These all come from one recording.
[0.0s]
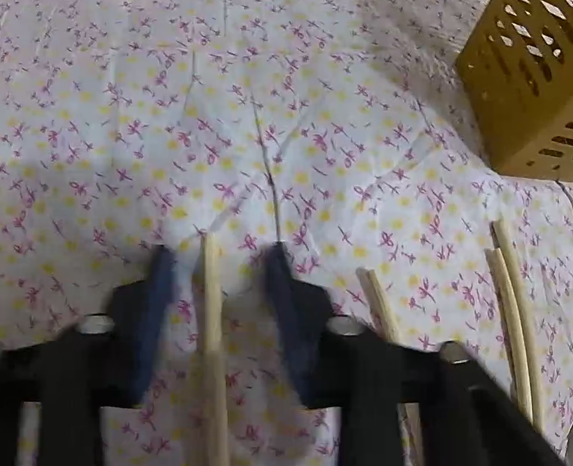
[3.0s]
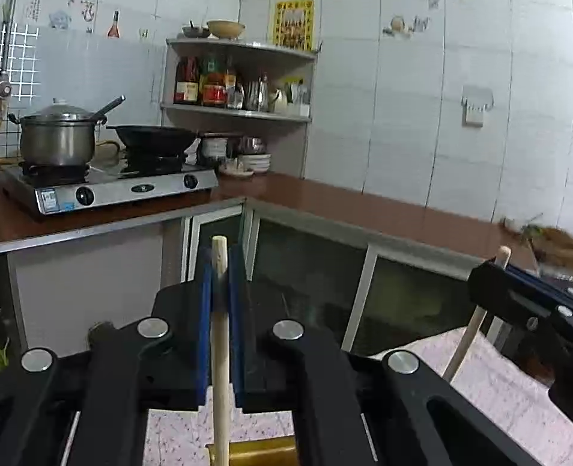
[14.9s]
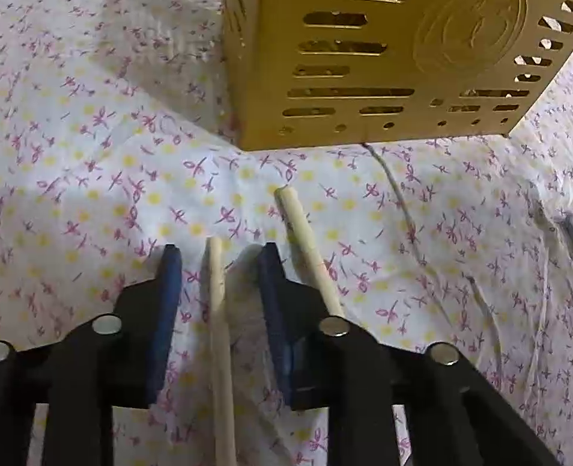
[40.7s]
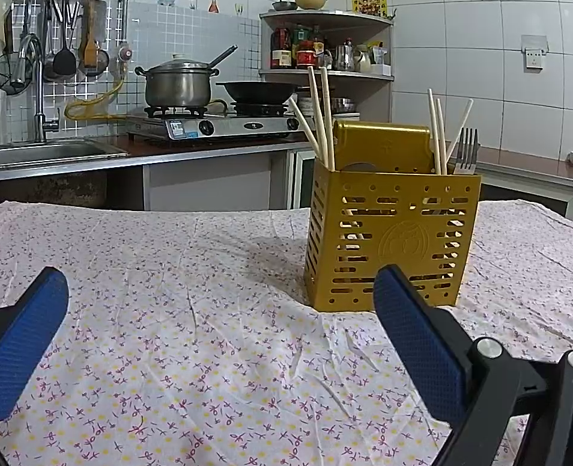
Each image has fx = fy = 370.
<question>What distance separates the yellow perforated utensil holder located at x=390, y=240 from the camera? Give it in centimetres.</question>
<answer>Its depth is about 32.2 cm.</answer>
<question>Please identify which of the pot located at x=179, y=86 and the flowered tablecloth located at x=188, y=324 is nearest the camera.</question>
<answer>The flowered tablecloth, it seems.</answer>
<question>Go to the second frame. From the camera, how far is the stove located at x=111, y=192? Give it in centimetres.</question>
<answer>Close to 98.9 cm.</answer>
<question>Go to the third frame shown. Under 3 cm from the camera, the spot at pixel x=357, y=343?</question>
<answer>No.</answer>
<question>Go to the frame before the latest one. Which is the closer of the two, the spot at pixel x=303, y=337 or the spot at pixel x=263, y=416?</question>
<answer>The spot at pixel x=303, y=337 is closer to the camera.</answer>
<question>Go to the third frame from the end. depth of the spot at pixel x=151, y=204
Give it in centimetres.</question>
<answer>Close to 113.1 cm.</answer>
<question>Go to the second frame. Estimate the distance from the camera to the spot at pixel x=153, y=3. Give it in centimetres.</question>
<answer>Around 141.6 cm.</answer>
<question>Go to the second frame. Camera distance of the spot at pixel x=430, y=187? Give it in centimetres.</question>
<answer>That's 164.7 cm.</answer>
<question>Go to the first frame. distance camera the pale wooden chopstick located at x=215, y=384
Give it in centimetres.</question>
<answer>11.0 cm, roughly.</answer>
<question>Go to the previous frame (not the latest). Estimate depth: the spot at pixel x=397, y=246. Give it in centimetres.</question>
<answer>Its depth is about 14.0 cm.</answer>
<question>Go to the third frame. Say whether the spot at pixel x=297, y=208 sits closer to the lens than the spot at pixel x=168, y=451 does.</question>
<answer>No.</answer>
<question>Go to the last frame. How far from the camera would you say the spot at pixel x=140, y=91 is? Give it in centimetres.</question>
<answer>Roughly 145.5 cm.</answer>
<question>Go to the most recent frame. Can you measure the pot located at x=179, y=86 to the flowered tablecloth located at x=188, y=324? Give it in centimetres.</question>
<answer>Somewhere around 110.6 cm.</answer>
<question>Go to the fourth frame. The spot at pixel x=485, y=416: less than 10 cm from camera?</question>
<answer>Yes.</answer>
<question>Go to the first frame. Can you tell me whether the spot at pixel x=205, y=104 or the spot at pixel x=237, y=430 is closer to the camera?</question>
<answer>The spot at pixel x=237, y=430 is closer to the camera.</answer>
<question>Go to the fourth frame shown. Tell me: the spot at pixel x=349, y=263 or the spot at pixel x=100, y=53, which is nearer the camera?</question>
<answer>I'd say the spot at pixel x=349, y=263.</answer>
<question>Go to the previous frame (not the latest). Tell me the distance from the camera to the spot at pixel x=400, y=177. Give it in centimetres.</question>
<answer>I'd estimate 15.0 cm.</answer>
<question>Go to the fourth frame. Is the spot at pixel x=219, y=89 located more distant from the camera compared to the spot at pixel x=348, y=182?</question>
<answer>Yes.</answer>
